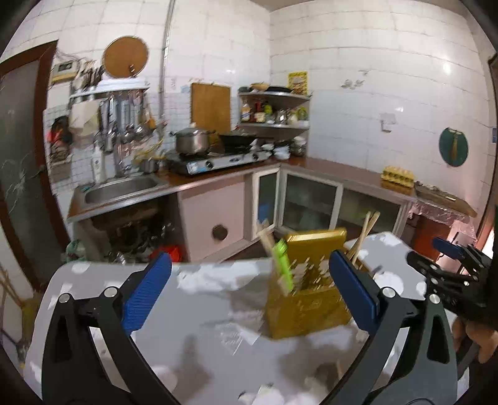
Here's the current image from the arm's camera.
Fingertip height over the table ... 23.1 centimeters
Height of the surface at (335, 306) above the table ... 7.5 centimeters
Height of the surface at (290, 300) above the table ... 11.3 centimeters
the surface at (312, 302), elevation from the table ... 10.1 centimeters
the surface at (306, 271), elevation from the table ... 8.8 centimeters
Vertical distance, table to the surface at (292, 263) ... 10.8 centimeters
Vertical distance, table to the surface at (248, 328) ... 0.0 centimeters
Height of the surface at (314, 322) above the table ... 4.2 centimeters
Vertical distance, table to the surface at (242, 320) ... 0.0 centimeters
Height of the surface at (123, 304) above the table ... 25.0 centimeters
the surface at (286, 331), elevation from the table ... 2.5 centimeters
